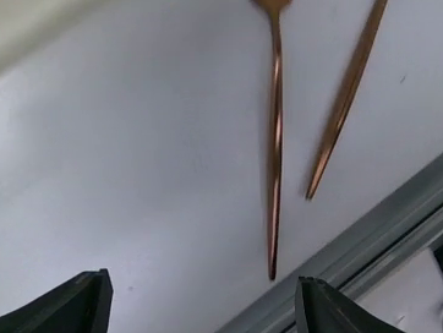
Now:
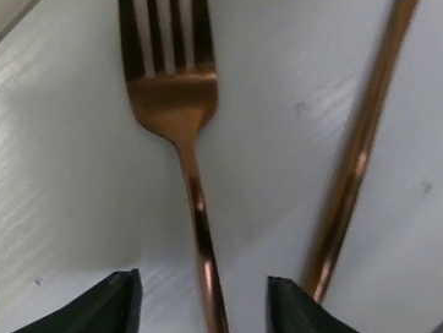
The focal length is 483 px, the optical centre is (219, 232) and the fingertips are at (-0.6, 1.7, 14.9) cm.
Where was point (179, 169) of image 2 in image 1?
[269, 34]
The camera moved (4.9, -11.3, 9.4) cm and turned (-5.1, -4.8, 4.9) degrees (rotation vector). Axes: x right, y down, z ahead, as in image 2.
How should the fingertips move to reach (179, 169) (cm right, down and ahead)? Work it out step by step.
Same point in image 1: (269, 34)
Lens distortion: small
Corrected for the turn = (269, 34) rotated by (5.1, 4.8, -4.9) degrees = (293, -26)
Shift in y = -26 - 169 = -195 px
Pixels from centre = -26 - 232 = -258 px
Depth = (focal length × move down - pixels from centre × move ahead) / shift = (483 × (-11.3) - (-258) × 9.4) / (-195) = (-5457.9 - (-2425.2)) / (-195) = -3032.7 / (-195) = 15.6 cm
Right of the camera = (x - centre x) × depth / focal length = (179 - 219) × 15.6 / 483 = -1.3 cm
Down from the camera = (y - centre y) × depth / focal length = (169 - 232) × 15.6 / 483 = -2.0 cm
Offset = (right, down, depth) - fingertips = (-1.3, -2.0, 15.6) - (-0.6, 1.7, 14.9) = (-0.7, -3.7, 0.7) cm
Between the fingers? no
